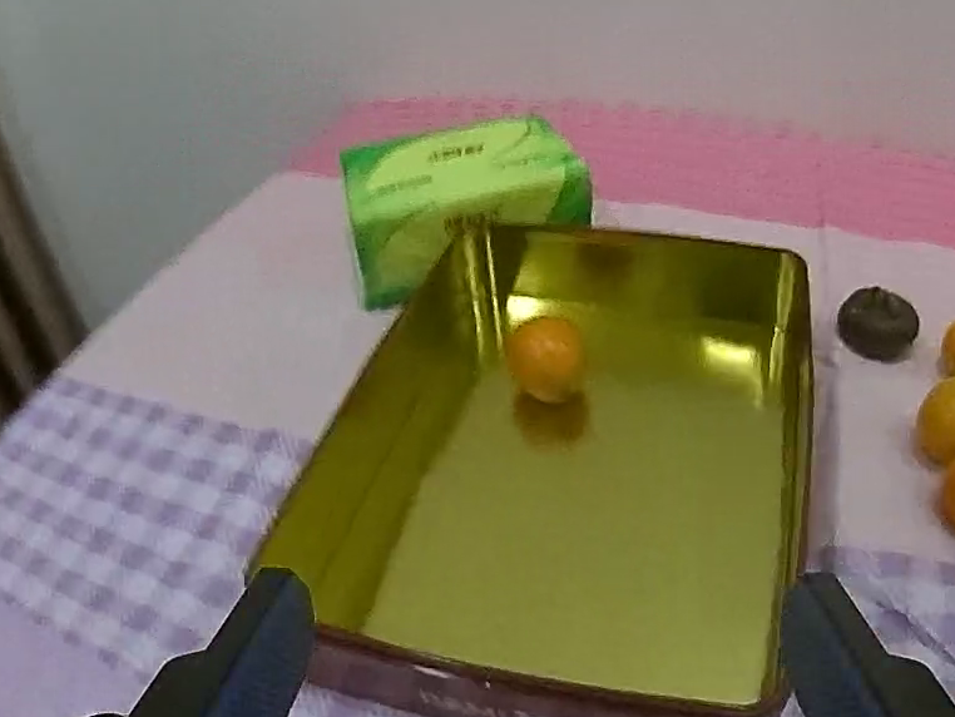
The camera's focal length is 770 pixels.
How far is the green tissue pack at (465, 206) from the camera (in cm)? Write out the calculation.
Real span ≈ 13.2 cm
Edge pixels: (351, 229), (589, 183)
Span in pixels = √((589 - 351)² + (229 - 183)²) = 242 px
Depth = focal length · real span / span in pixels = 770 · 13.2 / 242 = 42.0 cm
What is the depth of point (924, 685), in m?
0.08
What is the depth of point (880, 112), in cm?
53.7
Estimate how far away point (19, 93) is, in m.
0.83
